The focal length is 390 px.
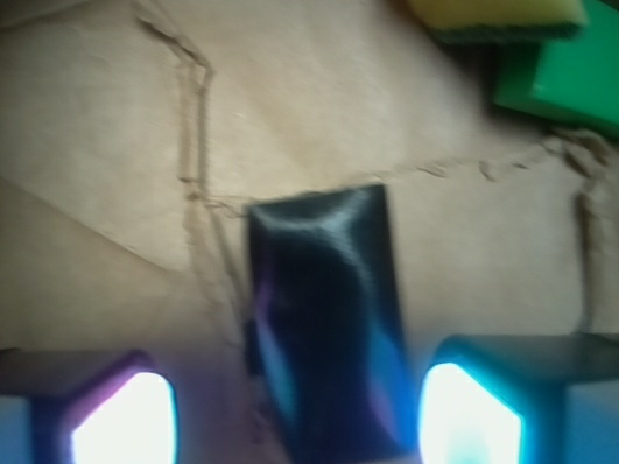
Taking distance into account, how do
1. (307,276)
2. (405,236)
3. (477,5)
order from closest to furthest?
1. (307,276)
2. (477,5)
3. (405,236)

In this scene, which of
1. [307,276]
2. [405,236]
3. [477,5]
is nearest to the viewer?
[307,276]

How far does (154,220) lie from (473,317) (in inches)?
3.52

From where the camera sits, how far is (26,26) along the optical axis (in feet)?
0.288

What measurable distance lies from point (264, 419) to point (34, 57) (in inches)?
4.31

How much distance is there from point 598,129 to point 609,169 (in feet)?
0.054

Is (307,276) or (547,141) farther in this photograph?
(547,141)

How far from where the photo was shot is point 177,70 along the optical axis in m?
0.095

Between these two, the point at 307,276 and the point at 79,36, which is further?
the point at 79,36

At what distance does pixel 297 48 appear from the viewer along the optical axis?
0.100 meters

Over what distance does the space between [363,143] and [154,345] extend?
7.5 cm

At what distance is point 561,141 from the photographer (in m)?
0.109

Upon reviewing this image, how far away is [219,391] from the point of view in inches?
3.75

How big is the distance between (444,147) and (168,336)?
0.289ft

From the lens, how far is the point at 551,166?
110mm

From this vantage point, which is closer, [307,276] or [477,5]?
[307,276]

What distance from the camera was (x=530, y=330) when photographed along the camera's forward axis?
4.33 inches

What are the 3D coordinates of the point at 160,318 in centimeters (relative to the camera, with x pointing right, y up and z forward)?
(-3.8, -2.2, 9.4)

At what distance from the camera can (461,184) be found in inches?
4.21

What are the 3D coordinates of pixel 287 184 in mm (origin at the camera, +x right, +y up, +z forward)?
(-6, 12, 99)

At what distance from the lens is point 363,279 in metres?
0.057

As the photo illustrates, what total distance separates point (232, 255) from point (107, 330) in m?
0.037

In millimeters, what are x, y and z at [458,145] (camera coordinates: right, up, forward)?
(41, 24, 107)
